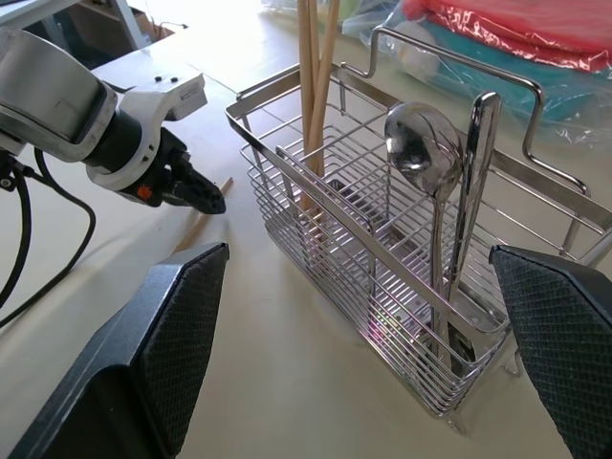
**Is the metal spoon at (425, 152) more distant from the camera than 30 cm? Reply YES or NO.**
NO

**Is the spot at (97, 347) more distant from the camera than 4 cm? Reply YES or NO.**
YES

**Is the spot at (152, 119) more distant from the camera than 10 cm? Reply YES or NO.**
YES

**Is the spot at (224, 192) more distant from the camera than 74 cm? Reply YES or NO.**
NO

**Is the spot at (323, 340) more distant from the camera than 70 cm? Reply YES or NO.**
NO

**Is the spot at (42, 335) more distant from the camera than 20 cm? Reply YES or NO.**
YES

